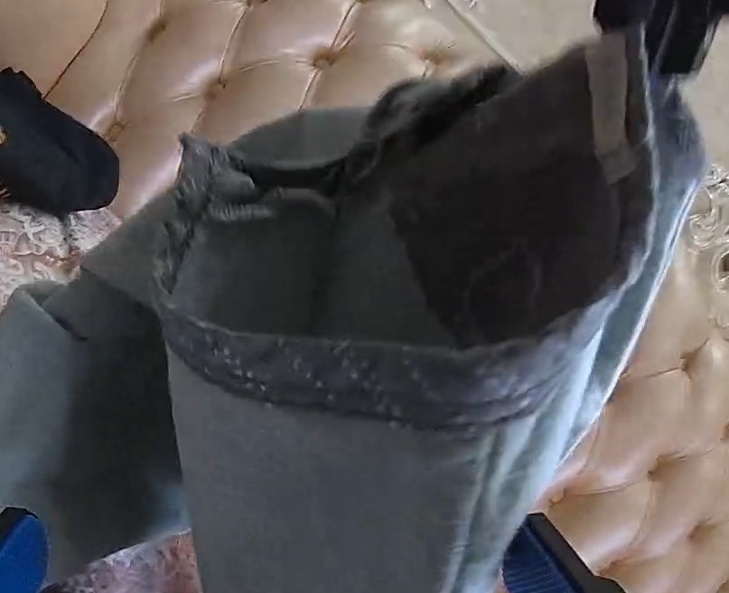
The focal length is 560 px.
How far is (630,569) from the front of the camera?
637mm

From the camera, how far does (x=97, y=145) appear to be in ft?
1.67

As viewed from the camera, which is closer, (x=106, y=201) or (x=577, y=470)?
(x=106, y=201)

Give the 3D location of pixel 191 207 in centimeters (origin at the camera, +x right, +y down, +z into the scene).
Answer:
(-4.9, -2.6, 15.4)

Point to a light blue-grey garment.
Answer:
(326,454)

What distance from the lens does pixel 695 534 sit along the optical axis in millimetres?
656

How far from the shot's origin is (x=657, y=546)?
0.64 meters

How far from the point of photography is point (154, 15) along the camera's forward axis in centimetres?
66.2

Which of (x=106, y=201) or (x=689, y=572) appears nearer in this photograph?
(x=106, y=201)

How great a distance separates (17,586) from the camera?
0.257 ft

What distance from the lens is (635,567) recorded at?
25.11 inches

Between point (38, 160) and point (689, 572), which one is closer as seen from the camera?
point (38, 160)

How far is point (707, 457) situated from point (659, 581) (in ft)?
0.61

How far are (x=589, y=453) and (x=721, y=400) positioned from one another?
0.27 meters

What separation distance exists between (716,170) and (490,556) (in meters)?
1.00

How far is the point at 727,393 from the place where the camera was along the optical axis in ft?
2.34

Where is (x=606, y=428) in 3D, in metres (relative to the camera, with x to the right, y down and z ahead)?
(0.310, 0.156, 0.643)

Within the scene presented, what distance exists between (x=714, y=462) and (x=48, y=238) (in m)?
0.87
